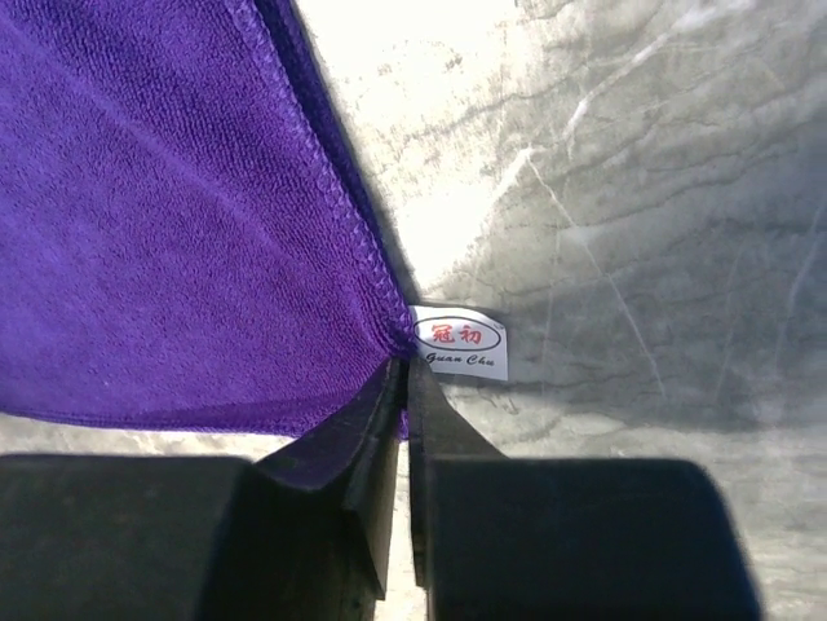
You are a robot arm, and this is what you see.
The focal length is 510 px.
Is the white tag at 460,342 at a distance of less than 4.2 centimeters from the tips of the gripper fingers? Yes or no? Yes.
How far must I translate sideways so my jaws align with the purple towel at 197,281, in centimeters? 6.9 centimeters left.
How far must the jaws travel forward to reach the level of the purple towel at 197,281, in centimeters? 3.1 centimeters.
